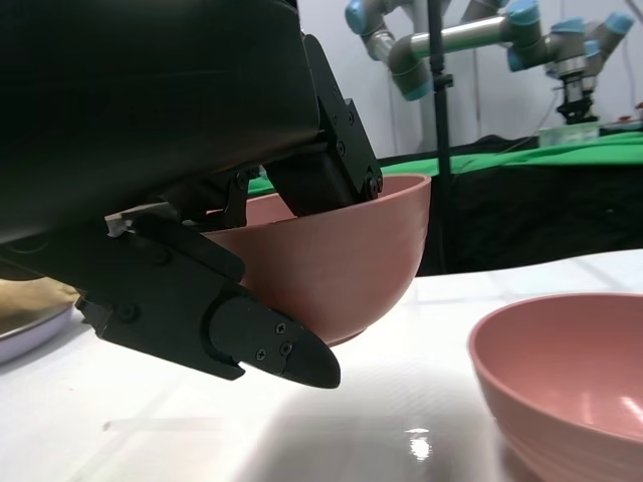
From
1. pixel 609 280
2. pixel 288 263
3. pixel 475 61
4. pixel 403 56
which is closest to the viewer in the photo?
pixel 288 263

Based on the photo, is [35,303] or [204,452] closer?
[204,452]

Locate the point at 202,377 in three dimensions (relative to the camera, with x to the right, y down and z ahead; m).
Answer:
(-0.086, 0.094, 0.274)

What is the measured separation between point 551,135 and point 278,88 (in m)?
0.992

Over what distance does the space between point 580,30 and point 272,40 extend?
1.311 m

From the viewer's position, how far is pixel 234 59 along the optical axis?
0.071 metres

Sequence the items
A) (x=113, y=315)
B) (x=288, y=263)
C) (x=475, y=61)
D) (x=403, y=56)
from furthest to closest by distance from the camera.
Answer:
(x=475, y=61) → (x=403, y=56) → (x=288, y=263) → (x=113, y=315)

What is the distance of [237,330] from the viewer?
102 millimetres

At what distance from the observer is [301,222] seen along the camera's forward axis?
4.41 inches

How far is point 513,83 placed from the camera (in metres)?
1.799

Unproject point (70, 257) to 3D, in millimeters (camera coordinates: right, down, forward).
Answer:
(-49, 3, 76)

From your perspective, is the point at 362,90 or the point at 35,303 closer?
the point at 35,303

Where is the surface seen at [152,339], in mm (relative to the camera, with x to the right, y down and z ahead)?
(-39, 22, 89)

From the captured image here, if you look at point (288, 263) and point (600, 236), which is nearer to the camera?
point (288, 263)

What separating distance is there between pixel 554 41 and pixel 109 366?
127.2 centimetres

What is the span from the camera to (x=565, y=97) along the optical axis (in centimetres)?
112.5

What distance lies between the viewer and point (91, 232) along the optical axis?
0.253ft

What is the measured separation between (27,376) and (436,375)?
0.318 metres

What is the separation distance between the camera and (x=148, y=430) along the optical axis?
22.1cm

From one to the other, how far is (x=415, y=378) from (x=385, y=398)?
28 mm

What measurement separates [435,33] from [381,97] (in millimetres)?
1299

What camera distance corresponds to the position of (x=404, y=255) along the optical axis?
13.7 centimetres

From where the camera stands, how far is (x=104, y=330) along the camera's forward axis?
8.3 centimetres
